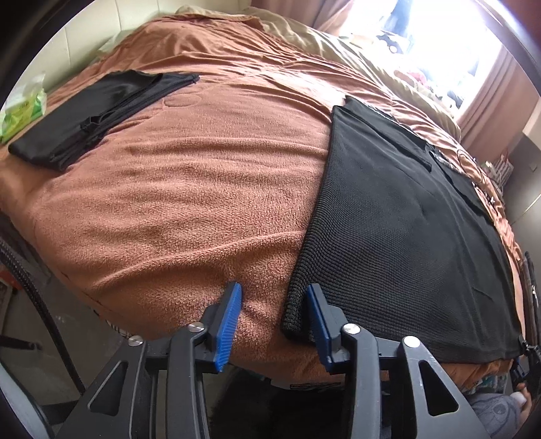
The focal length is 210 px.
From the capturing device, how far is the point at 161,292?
4.08 inches

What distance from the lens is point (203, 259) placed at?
0.117 metres

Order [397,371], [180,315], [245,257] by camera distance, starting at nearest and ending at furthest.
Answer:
1. [397,371]
2. [180,315]
3. [245,257]

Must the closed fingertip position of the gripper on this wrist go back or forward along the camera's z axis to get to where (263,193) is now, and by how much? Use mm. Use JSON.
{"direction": "forward", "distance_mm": 32}

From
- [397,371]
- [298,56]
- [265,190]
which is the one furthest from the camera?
[298,56]

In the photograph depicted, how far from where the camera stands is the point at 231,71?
37.8 centimetres

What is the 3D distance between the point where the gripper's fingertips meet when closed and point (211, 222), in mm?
58

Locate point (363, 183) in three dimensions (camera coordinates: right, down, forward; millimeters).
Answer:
(98, -54, 202)

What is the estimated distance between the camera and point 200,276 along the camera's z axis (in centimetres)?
11.3

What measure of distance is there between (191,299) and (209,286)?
0.013m

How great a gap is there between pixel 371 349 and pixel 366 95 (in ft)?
2.570

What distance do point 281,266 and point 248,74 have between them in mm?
491

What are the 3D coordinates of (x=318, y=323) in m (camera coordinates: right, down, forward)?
(0.021, 0.040, 0.085)

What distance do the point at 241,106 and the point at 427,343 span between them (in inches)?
13.73

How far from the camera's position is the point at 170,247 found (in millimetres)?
117

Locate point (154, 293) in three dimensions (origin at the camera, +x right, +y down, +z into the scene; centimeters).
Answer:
(-6.7, 3.4, 10.2)

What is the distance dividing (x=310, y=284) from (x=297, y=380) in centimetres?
6.3

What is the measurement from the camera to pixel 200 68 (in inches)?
14.40

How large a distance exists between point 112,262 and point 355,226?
0.181 m

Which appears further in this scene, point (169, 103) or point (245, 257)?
point (169, 103)

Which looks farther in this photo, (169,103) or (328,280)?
(169,103)

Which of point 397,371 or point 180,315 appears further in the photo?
point 180,315

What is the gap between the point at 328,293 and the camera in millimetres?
122

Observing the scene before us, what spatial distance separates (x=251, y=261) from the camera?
12.6cm

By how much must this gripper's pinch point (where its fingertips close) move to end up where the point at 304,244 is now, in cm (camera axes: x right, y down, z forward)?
(2.3, -2.8, 0.9)

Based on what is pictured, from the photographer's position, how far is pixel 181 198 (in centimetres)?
13.9

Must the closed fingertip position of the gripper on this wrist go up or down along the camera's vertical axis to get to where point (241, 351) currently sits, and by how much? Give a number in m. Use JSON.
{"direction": "down", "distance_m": 0.030}
